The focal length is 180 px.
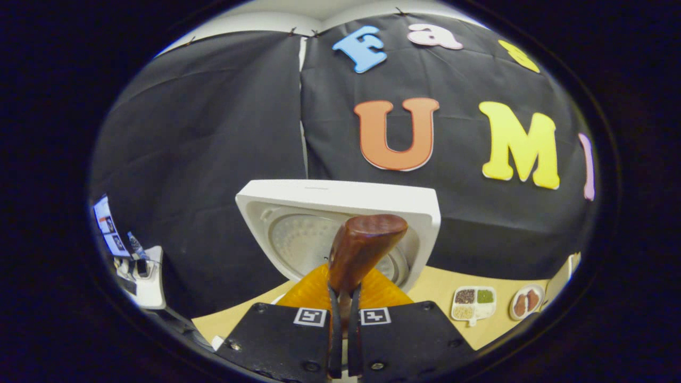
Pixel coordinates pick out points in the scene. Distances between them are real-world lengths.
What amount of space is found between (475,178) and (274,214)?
0.59 meters

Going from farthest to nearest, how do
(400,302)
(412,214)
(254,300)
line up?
(254,300)
(412,214)
(400,302)

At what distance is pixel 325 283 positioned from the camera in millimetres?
102

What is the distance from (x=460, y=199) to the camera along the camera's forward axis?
0.49m

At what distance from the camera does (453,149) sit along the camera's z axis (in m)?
0.47

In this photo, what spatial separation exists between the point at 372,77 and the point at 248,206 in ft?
2.26

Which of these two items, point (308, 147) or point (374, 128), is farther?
point (308, 147)

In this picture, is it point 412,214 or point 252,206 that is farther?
point 252,206

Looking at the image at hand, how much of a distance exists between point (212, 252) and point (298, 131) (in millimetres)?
822

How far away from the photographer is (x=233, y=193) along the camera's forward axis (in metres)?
0.72

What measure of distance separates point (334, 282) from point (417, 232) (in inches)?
2.95

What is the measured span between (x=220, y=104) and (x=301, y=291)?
92.8 centimetres

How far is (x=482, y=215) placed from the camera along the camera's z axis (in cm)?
43.9

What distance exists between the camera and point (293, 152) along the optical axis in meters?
0.71

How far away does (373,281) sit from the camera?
10.3 centimetres

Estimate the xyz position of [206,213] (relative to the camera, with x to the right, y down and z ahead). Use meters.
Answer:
(-0.663, 0.104, 0.635)

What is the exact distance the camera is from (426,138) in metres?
0.51

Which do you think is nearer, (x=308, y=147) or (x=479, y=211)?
(x=479, y=211)

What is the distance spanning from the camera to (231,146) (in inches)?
25.68

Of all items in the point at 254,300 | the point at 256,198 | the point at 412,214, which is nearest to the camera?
the point at 412,214

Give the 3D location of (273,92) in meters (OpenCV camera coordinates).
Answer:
(-0.295, -0.504, 0.569)

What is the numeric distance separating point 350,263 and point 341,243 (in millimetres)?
13

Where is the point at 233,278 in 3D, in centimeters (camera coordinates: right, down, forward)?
(-62.0, 54.3, 71.5)
